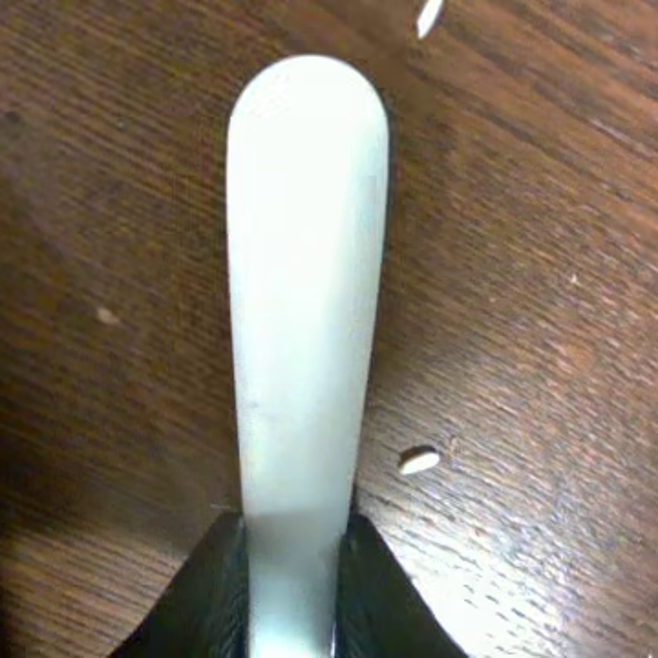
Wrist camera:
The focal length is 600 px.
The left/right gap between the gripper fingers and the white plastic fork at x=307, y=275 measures 0.4 cm right.
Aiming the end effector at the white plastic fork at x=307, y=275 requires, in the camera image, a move up.
